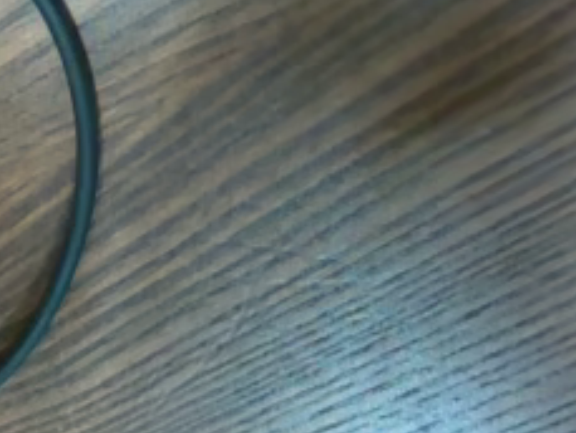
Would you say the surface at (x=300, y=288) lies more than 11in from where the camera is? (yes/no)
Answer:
No
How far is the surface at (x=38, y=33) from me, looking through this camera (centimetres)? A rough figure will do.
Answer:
About 14cm
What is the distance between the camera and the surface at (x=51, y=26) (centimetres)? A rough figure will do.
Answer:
About 14cm
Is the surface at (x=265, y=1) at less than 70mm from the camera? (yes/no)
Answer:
No
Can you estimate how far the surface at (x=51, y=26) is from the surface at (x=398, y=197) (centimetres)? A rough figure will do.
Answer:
About 7cm
